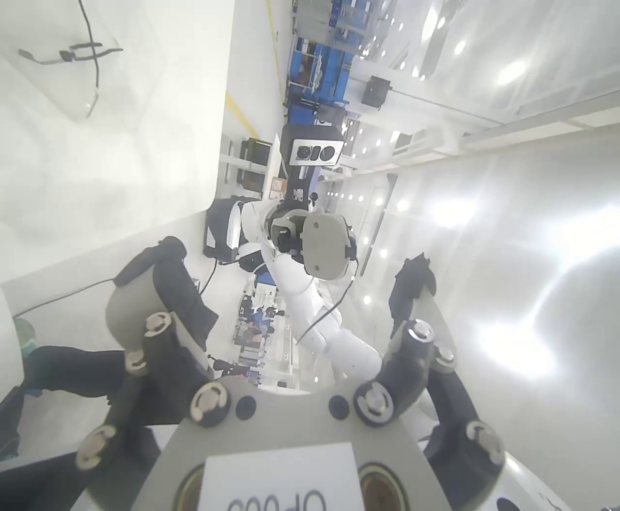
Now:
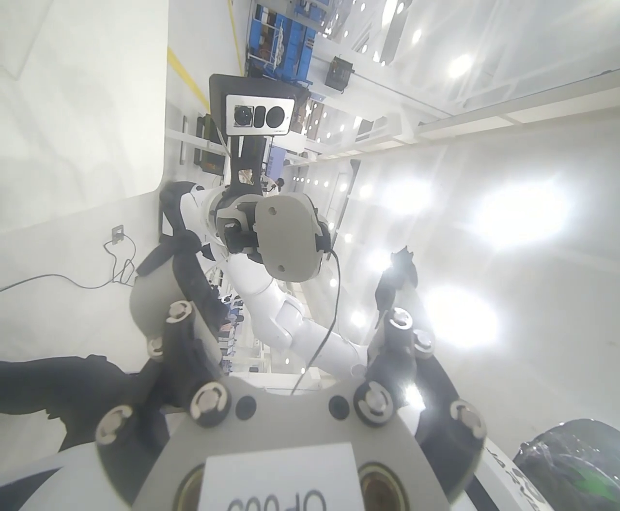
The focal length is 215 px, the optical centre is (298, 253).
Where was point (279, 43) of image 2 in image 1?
[317, 69]
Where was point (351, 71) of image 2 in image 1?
[389, 88]
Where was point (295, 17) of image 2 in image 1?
[333, 44]
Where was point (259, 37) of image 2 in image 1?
[299, 66]
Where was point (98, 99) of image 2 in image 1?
[175, 139]
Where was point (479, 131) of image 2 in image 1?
[537, 139]
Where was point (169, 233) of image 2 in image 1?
[212, 244]
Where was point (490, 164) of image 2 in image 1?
[552, 174]
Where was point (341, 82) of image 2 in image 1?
[378, 99]
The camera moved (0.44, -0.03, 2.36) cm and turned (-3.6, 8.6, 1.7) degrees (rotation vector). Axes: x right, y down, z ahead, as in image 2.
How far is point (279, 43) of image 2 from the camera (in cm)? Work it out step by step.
Same point in image 1: (317, 69)
Lens distortion: small
Corrected for the turn = (317, 69) rotated by (3.6, -8.6, -1.7) degrees = (279, 44)
Disparity in y = 44 - 43 = 1 px, too small to triangulate
Depth: about 438.2 cm
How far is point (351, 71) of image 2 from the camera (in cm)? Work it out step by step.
Same point in image 1: (389, 88)
Lens distortion: small
Corrected for the turn = (389, 88) rotated by (3.6, -8.6, -1.7) degrees = (352, 72)
Disparity in x = 352 - 351 = 1 px, too small to triangulate
Depth: about 474.0 cm
